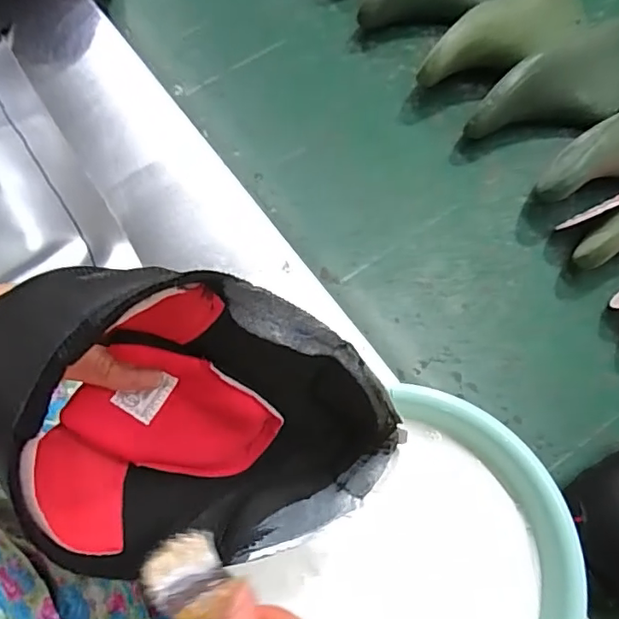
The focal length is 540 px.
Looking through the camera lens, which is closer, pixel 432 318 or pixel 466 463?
pixel 466 463

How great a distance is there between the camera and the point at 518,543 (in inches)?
16.92

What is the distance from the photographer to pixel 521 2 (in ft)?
2.33

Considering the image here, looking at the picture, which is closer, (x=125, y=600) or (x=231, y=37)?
(x=125, y=600)

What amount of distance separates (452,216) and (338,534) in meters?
0.40

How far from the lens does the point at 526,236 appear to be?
0.66 m

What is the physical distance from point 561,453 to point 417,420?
0.707 feet

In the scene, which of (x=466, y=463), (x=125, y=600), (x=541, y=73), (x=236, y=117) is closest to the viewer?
(x=125, y=600)

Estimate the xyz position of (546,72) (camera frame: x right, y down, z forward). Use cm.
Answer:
(27.0, -25.4, 65.6)

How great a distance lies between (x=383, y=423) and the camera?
13.03 inches

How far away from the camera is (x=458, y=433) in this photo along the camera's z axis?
0.45m

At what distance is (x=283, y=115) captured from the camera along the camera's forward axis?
72.3cm

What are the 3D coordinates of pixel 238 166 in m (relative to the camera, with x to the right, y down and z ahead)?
(-0.079, -0.157, 0.690)

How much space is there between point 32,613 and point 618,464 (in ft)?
1.69

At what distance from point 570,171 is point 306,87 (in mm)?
339

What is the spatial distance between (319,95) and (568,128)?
0.31 meters

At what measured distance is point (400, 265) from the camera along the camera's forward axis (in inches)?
25.19

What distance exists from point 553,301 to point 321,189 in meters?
0.30

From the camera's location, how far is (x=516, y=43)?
70.3 centimetres

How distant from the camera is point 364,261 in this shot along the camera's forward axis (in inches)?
25.29

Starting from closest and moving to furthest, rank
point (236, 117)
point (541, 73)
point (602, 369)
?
1. point (602, 369)
2. point (541, 73)
3. point (236, 117)

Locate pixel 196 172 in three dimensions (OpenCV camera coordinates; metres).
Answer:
(-0.119, -0.141, 0.648)

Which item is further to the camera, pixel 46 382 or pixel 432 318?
pixel 432 318
